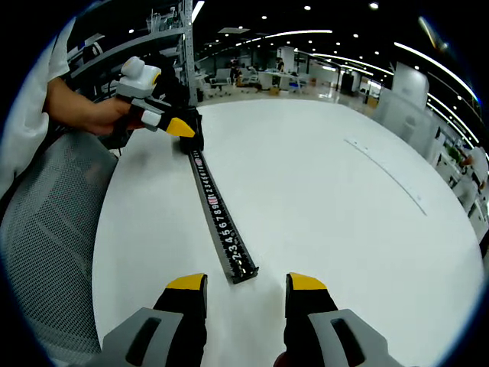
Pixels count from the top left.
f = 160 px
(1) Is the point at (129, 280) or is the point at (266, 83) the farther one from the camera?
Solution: The point at (266, 83)
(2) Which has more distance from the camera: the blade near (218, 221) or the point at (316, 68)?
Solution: The point at (316, 68)
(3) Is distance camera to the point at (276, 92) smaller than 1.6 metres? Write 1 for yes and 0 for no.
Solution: 0
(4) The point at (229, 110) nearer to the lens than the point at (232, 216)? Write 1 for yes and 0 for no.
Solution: 0
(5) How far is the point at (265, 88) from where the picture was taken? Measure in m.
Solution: 4.07 metres
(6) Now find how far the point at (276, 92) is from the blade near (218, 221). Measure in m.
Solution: 4.66 metres
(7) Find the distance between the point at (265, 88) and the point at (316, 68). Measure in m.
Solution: 2.22 metres
